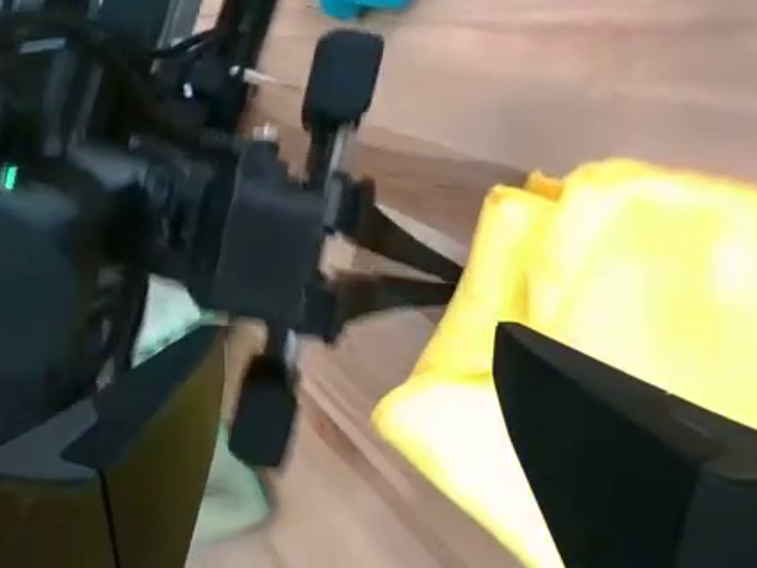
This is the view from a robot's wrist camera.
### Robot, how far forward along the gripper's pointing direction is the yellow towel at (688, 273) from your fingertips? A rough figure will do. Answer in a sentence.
The gripper's remaining advance to be level with the yellow towel at (688, 273) is 3 inches.

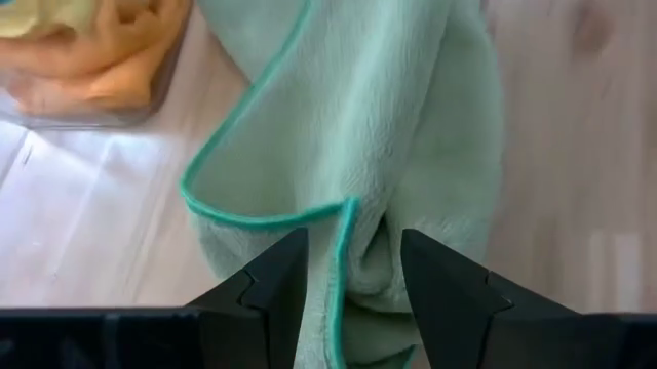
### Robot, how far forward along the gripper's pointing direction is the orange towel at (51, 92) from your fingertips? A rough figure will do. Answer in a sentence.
The gripper's remaining advance to be level with the orange towel at (51, 92) is 6 inches.

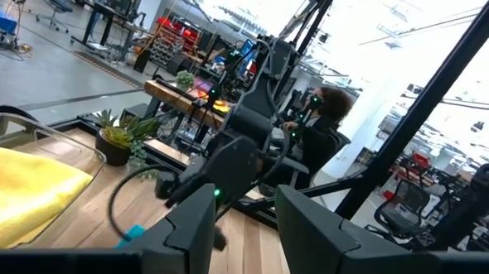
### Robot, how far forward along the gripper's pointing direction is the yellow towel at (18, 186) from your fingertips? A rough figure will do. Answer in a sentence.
The gripper's remaining advance to be level with the yellow towel at (18, 186) is 8 inches.

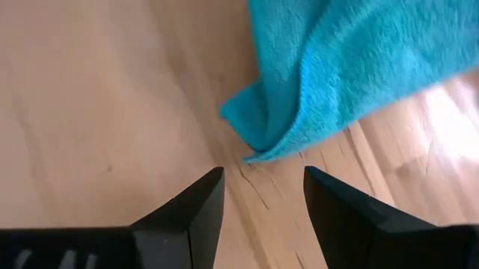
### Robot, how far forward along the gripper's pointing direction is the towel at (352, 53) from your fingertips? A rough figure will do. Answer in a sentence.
The gripper's remaining advance to be level with the towel at (352, 53) is 2 inches.

